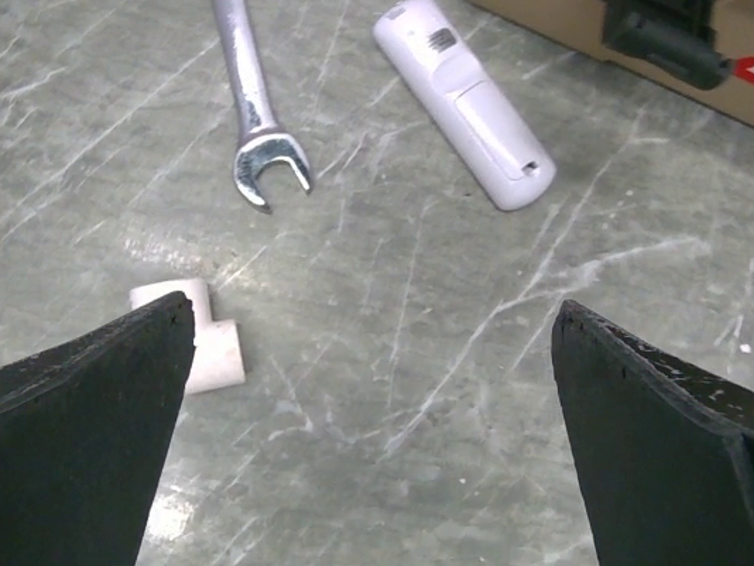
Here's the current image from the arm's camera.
estimated depth of the white remote control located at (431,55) (inches): 14.2
sideways move to the white remote control (inches; use signs: + is right): 0.9
